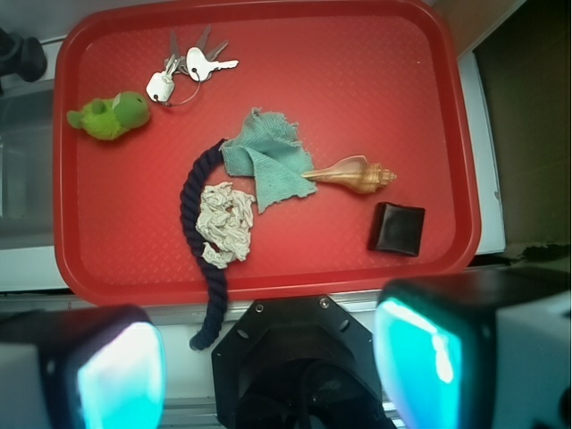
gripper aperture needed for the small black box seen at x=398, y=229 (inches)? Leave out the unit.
1.8
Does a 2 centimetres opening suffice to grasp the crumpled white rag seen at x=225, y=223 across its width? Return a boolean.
false
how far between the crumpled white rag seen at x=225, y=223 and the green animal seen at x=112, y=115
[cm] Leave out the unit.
13.9
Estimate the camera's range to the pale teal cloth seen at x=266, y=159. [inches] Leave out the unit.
10.2
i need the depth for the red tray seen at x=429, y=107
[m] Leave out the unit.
0.294
